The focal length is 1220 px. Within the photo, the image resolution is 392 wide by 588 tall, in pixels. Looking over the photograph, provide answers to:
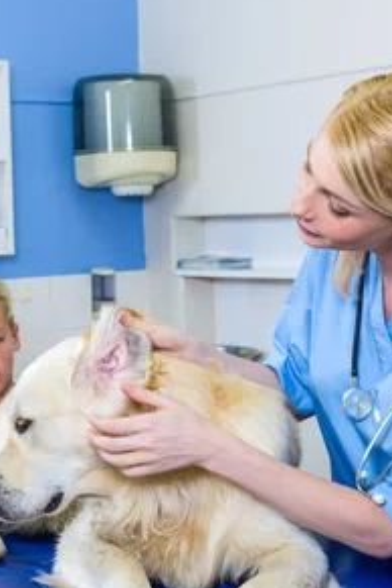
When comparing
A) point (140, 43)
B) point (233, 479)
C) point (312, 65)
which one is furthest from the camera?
point (140, 43)

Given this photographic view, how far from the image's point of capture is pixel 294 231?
11.8 ft

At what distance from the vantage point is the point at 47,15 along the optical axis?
150 inches

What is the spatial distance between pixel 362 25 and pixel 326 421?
63.4 inches

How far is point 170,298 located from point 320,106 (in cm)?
95

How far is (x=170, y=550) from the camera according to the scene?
1.57 m

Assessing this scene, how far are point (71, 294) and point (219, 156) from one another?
64 cm

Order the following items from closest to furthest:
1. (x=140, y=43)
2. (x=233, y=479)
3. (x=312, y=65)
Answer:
1. (x=233, y=479)
2. (x=312, y=65)
3. (x=140, y=43)

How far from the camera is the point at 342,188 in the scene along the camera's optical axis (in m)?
1.59

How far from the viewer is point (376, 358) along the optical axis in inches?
70.9

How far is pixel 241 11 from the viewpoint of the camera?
3.62 m

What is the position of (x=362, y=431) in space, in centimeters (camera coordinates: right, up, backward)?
(24, -20, -178)

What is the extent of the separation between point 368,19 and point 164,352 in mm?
1722

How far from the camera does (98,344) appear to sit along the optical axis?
1.57m

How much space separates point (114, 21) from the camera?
398cm

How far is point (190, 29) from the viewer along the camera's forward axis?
3.83 metres

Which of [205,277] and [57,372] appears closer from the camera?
[57,372]

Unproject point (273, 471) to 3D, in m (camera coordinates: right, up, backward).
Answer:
(0.10, -0.22, -1.51)

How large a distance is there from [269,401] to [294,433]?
7cm

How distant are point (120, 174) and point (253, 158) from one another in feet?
1.35

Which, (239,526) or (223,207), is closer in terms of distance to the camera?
(239,526)

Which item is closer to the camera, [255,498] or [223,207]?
[255,498]

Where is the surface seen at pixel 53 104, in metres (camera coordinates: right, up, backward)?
(-0.45, 0.60, -3.84)
